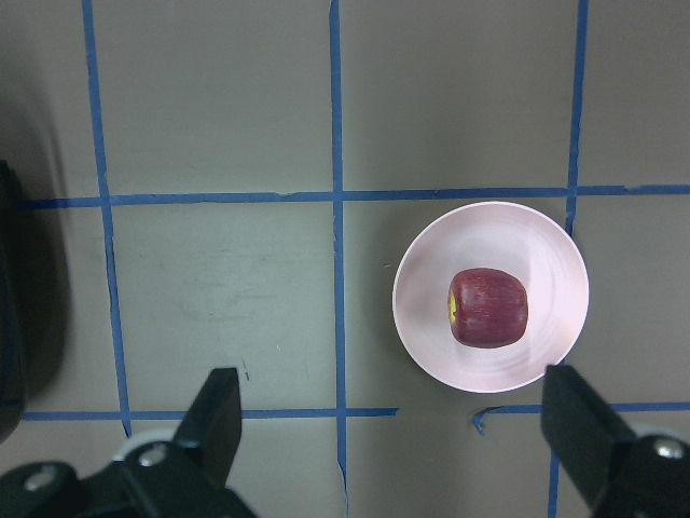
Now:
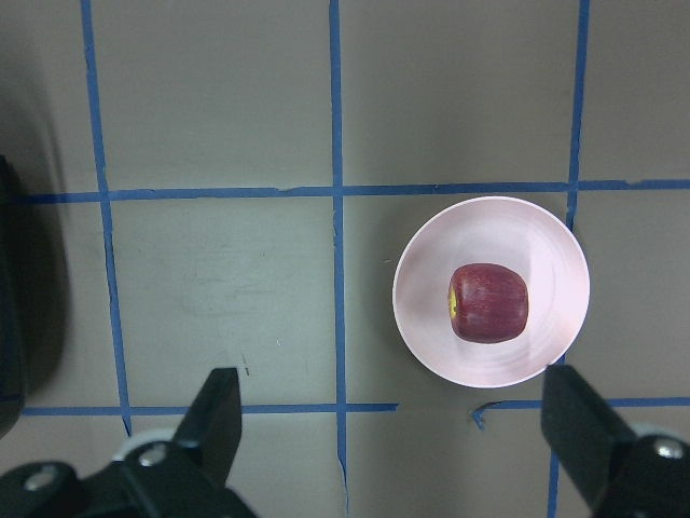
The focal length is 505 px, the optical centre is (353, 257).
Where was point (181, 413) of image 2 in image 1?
[181, 417]
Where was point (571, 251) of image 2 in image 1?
[571, 256]
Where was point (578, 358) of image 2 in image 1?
[578, 361]
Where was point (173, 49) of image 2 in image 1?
[174, 55]
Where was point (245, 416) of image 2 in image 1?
[245, 420]
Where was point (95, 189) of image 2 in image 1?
[96, 194]
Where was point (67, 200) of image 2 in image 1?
[68, 205]
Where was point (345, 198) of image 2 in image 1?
[345, 203]
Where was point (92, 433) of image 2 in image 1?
[92, 437]
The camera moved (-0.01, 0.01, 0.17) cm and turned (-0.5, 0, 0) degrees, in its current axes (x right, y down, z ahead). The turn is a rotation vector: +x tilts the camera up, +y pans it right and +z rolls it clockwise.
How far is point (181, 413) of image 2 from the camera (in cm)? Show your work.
Match in image 1: (181, 417)
Lens distortion: small
With the camera's turn undone = (181, 417) rotated by (0.5, 0, 0) degrees = (181, 412)
Disparity in y = 412 - 413 = -1 px, too small to triangulate
Depth ≈ 55.7 cm
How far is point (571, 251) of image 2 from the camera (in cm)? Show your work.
Match in image 1: (571, 256)
Lens distortion: small
With the camera's turn undone = (571, 256) rotated by (0.5, 0, 0) degrees = (571, 252)
Disparity in y = 252 - 251 = 1 px, too small to triangulate
Depth ≈ 50.2 cm
